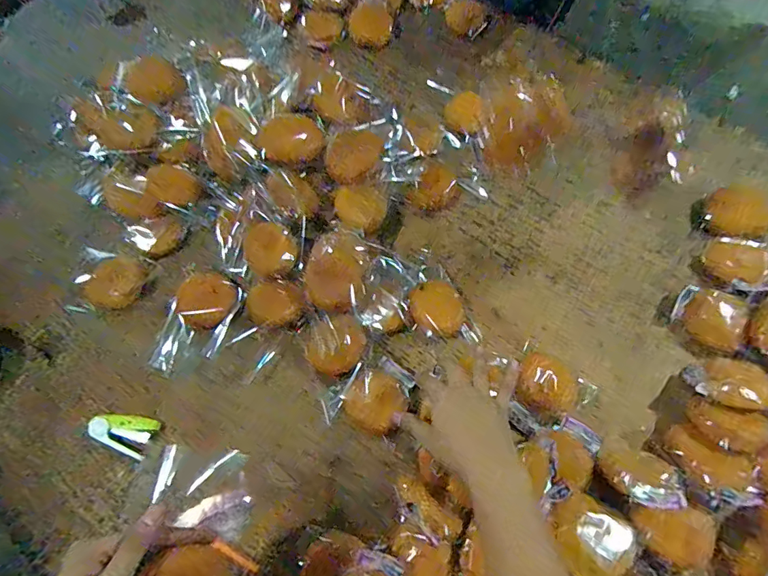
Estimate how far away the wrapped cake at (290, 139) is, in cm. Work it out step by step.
Edges: (255, 139), (325, 139)
Real size ≈ 10.9 cm
Size in pixels = 325 - 255 = 70 px
Focal length ≈ 460 px
Depth = focal length · real size / size in pixels = 460 · 10.9 / 70 = 71.6 cm
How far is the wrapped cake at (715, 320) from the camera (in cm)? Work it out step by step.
Edges: (673, 307), (745, 331)
Real size ≈ 10.8 cm
Size in pixels = √((745 - 673)² + (331 - 307)²) = 76 px
Depth = focal length · real size / size in pixels = 460 · 10.8 / 76 = 65.4 cm
